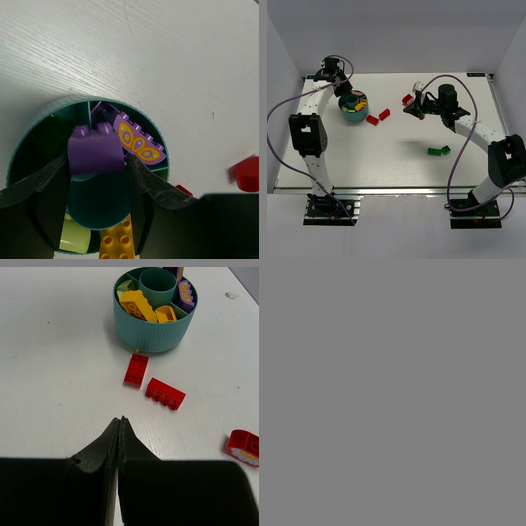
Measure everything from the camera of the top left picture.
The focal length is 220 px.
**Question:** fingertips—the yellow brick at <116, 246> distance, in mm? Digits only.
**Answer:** 95

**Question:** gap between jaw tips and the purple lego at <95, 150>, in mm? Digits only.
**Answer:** 7

